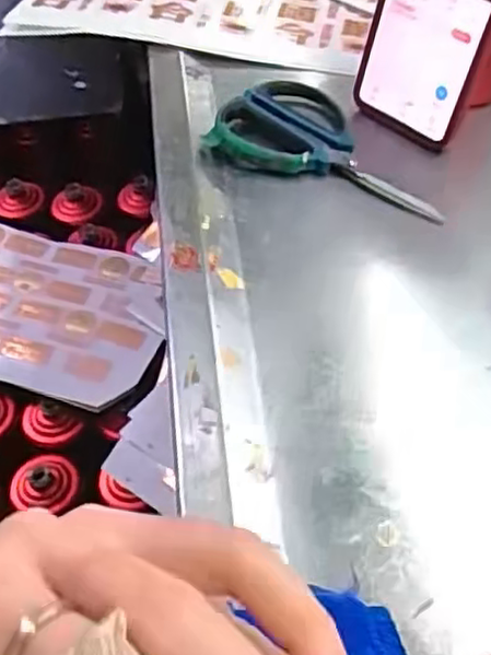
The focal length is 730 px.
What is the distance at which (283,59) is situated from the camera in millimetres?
571

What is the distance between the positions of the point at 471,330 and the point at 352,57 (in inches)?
11.31

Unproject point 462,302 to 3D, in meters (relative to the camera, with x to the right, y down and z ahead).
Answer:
(0.118, -0.013, 0.398)

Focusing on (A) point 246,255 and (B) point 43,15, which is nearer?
(A) point 246,255

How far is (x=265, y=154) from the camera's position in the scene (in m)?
0.484

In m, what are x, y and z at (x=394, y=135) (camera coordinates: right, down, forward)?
(0.104, -0.133, 0.516)

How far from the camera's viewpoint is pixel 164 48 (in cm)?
57.3

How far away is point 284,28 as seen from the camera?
60.0cm

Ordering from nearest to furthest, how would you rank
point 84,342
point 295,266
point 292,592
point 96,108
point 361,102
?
point 292,592
point 295,266
point 361,102
point 84,342
point 96,108

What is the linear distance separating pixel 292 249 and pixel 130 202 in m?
0.721

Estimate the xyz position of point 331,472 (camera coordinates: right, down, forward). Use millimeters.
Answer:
(41, 68, 342)

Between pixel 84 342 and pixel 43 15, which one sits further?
pixel 84 342

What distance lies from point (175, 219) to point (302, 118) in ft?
0.441

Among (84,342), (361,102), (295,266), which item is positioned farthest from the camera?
(84,342)

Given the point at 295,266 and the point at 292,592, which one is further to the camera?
the point at 295,266

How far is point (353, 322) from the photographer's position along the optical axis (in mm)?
393

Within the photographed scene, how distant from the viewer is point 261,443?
1.151 ft

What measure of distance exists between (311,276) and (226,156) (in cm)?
11.3

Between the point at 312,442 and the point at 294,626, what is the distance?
17.2 cm

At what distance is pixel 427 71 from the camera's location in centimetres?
48.1

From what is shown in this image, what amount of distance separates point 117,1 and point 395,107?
254 mm

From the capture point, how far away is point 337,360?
0.379 metres

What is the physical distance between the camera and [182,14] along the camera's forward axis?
0.592 m
